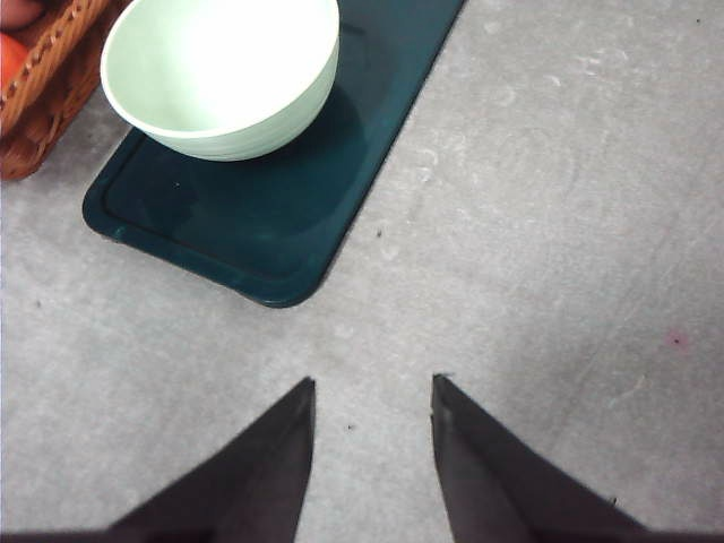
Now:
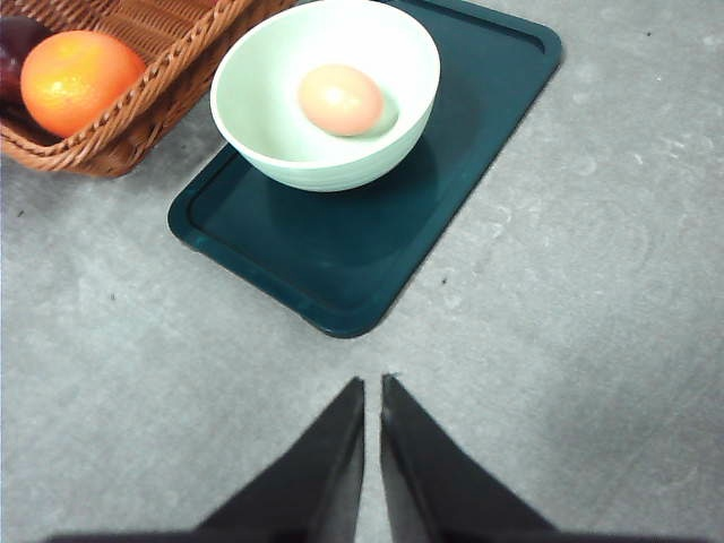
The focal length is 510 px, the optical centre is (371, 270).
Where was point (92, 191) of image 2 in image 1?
[1, 197]
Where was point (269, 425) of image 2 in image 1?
[221, 407]
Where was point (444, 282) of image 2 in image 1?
[379, 235]
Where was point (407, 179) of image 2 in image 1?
[328, 135]
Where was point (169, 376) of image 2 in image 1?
[109, 375]
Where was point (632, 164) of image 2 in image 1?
[551, 87]
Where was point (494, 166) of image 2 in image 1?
[415, 110]
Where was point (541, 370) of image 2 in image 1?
[484, 306]
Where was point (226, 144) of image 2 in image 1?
[131, 125]
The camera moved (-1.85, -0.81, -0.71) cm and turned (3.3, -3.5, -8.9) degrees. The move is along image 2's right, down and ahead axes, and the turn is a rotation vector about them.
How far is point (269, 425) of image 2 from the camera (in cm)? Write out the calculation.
In image 1: (221, 407)
Lens distortion: small
Corrected for the turn = (221, 407) rotated by (-3.3, 3.5, 8.9) degrees = (231, 414)
Disparity in x = 231 - 269 = -38 px
Pixels from centre = 231 - 371 = -140 px
Depth = (focal length × move right - pixels from centre × move ahead) / disparity = (510 × (-1.85) - (-140) × (-0.71)) / (-38) = (-943.5 - 99.4) / (-38) = -1042.9 / (-38) = 27.4 cm
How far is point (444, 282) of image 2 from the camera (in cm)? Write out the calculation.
In image 1: (379, 235)
Lens distortion: small
Corrected for the turn = (379, 235) rotated by (-3.3, 3.5, 8.9) degrees = (413, 268)
Disparity in x = 413 - 444 = -31 px
Pixels from centre = 413 - 371 = 42 px
Depth = (focal length × move right - pixels from centre × move ahead) / disparity = (510 × (-1.85) - 42 × (-0.71)) / (-31) = (-943.5 - (-29.82)) / (-31) = -913.68 / (-31) = 29.5 cm
